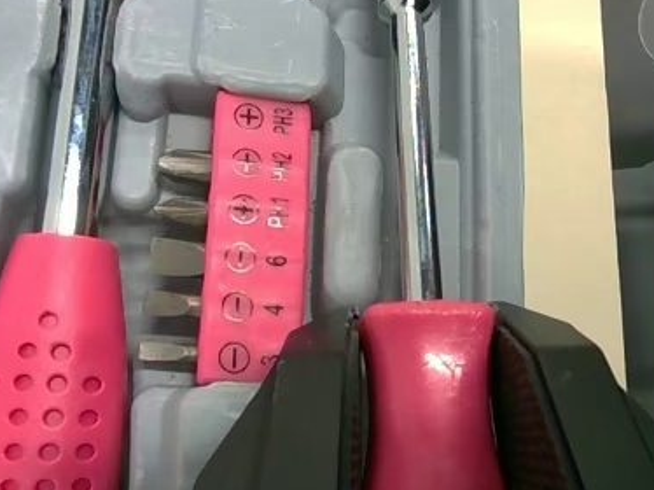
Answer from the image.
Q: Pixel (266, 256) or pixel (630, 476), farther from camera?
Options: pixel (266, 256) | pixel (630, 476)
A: pixel (266, 256)
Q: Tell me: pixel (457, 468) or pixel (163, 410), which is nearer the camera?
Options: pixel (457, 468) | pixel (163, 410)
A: pixel (457, 468)
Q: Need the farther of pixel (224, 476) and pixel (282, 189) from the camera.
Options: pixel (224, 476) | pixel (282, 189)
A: pixel (282, 189)
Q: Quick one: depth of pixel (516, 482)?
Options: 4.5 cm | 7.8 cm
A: 7.8 cm
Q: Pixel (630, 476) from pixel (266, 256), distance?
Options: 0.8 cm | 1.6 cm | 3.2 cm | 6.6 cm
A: 6.6 cm
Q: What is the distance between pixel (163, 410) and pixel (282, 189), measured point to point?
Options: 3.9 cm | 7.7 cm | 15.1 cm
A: 3.9 cm
